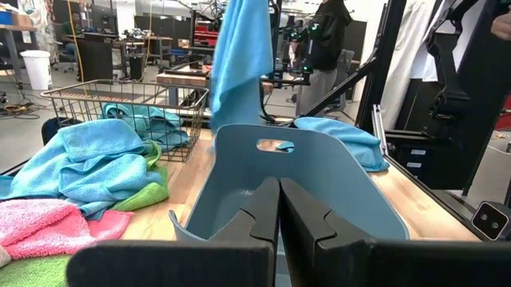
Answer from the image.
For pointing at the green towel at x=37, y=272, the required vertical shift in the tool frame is down.
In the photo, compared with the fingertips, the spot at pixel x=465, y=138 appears higher.
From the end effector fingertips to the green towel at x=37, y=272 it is 25.9 cm.
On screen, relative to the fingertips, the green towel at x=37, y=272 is lower.
